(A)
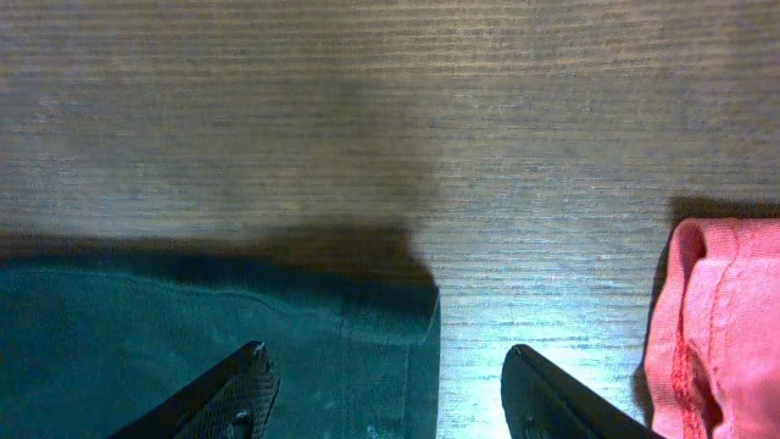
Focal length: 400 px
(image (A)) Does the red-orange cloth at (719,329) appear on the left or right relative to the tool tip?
Right
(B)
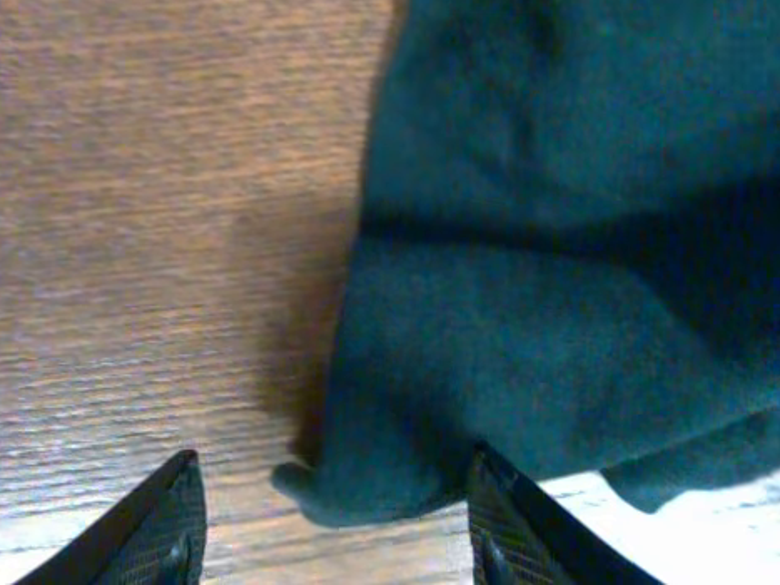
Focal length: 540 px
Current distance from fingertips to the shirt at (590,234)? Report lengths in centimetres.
Roughly 6.8 cm
